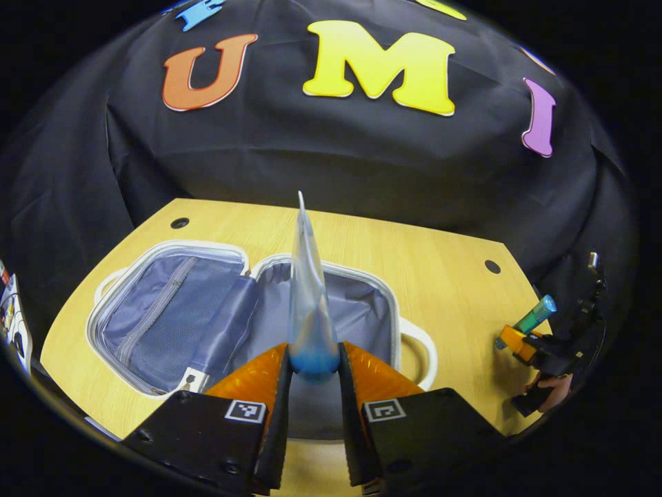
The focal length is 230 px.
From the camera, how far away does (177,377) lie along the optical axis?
15.5 cm

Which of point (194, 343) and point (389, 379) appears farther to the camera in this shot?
point (194, 343)

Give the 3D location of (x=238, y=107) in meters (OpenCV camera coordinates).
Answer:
(-0.211, -0.381, 0.380)

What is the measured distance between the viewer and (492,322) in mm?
321

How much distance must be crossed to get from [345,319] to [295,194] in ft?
1.22

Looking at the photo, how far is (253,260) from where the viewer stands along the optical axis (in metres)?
0.39

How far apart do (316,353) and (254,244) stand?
35.6 cm

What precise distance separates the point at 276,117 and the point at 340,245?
1.182 ft

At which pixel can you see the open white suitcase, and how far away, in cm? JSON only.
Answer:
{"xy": [168, 248], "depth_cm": 30.5}

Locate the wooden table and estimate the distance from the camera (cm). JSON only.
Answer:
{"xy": [430, 269], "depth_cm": 43.2}

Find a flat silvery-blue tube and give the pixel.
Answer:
[307,297]

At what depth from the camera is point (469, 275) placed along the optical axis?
16.80 inches

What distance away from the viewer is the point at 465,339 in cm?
29.4

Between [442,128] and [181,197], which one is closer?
[442,128]

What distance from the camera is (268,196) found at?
0.54 metres

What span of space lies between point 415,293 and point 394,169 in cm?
30.8

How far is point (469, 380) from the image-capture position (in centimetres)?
22.7

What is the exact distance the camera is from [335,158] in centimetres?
45.5

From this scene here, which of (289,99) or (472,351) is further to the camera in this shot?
(289,99)

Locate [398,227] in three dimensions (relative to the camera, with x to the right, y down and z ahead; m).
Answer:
(0.175, -0.062, 0.548)
